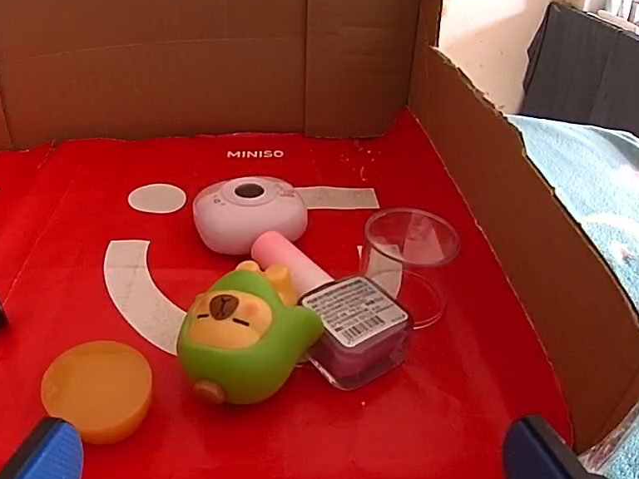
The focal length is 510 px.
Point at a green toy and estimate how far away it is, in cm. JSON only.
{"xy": [240, 338], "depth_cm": 15.2}
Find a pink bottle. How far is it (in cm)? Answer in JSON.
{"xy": [369, 331], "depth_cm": 17.1}
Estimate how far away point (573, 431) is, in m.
0.14
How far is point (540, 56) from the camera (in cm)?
129.3
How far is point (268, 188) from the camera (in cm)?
23.6
